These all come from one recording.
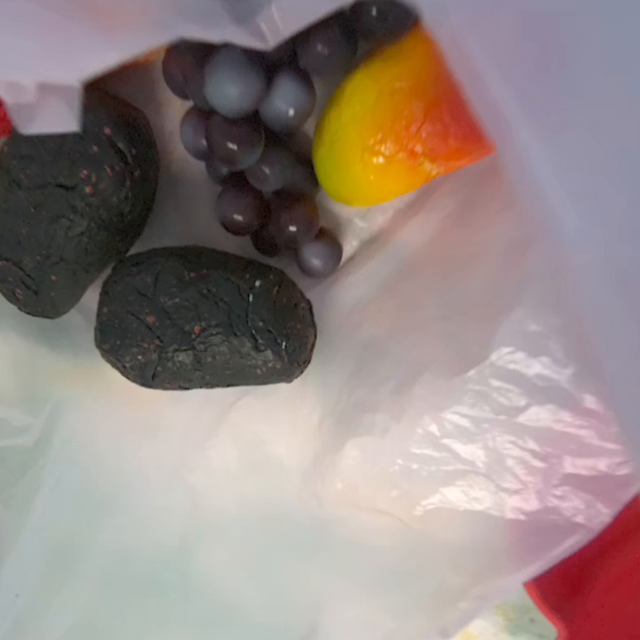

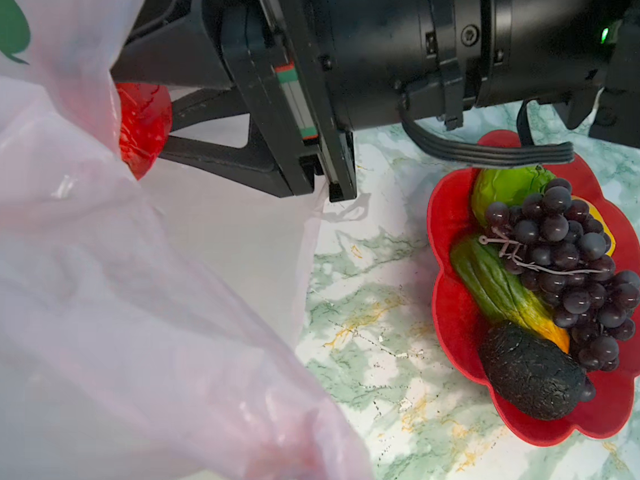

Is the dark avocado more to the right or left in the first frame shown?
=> left
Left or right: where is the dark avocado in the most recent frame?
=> right
